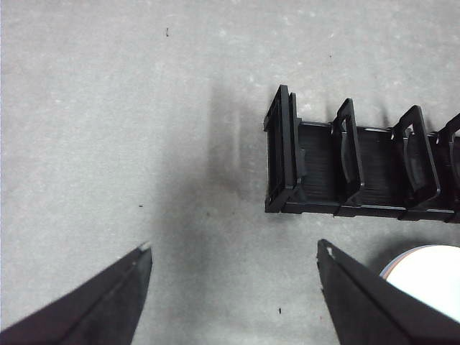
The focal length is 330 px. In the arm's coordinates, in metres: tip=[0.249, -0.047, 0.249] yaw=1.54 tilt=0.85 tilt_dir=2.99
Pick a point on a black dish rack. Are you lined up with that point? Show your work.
Black dish rack: pixel (339, 168)
Going straight down, the gripper lands at: (205, 310)
Offset right in the image: about 0.153 m
Offset up in the image: about 0.155 m
Image right, in the arm's axes = (cos(yaw), sin(yaw)) = (cos(1.54), sin(1.54)) = (0.031, 1.000)
Image up, in the arm's axes = (-sin(yaw), cos(yaw)) = (-1.000, 0.031)
Move = offset right * image right + offset up * image up = 0.153 * (0.031, 1.000) + 0.155 * (-1.000, 0.031) = (-0.150, 0.158) m
New position = tip + move = (0.249, -0.047) + (-0.150, 0.158) = (0.099, 0.111) m
Distance to move = sqrt((-0.150)^2 + 0.158^2) = 0.218 m
Lined up (within 0.02 m)? 0.218 >= 0.02, so no
